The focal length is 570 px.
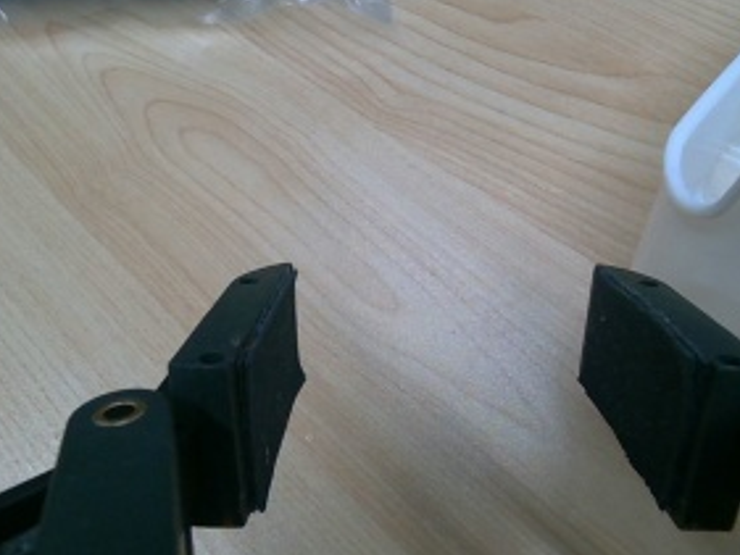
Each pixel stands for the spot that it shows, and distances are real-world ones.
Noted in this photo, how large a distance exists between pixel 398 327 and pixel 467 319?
0.018 metres

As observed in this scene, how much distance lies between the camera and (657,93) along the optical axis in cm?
19.3

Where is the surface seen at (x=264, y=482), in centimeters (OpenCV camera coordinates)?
(-1.4, 2.8, 7.9)

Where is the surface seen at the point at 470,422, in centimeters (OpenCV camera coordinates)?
(2.4, 3.5, 13.8)

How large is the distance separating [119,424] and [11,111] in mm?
191

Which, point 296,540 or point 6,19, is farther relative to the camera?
point 6,19

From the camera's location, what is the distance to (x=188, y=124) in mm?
201

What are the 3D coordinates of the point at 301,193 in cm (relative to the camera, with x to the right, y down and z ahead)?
(-2.1, -2.6, 18.0)

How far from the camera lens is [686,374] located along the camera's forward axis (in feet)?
0.235

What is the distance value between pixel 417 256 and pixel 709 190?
0.080 metres

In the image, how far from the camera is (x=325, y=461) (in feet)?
0.444

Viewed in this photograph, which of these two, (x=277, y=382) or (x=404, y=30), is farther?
(x=404, y=30)

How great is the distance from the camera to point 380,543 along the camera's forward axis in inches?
4.92

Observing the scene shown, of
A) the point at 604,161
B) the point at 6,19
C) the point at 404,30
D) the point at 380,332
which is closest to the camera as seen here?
the point at 380,332

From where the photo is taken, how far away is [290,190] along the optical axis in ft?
0.593

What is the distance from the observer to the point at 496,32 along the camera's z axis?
0.711 feet

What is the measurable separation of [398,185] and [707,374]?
4.80 inches

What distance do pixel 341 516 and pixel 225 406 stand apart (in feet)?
0.228

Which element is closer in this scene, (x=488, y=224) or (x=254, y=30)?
(x=488, y=224)

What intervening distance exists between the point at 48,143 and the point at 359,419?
14.8 cm

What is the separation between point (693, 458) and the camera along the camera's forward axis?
0.235 ft

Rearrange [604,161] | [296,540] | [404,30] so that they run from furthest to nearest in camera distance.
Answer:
[404,30] → [604,161] → [296,540]

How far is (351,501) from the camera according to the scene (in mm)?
130
